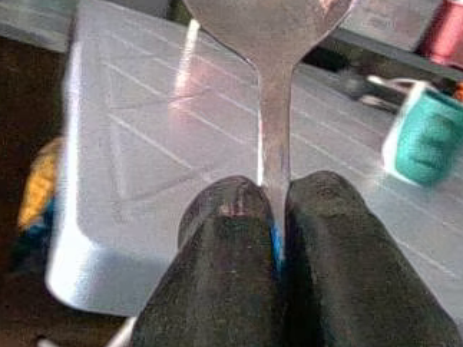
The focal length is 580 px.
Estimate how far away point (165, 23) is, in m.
0.963
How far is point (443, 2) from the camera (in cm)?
113.0
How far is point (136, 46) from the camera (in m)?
0.749
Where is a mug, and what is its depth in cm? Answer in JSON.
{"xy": [435, 125], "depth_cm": 60.1}
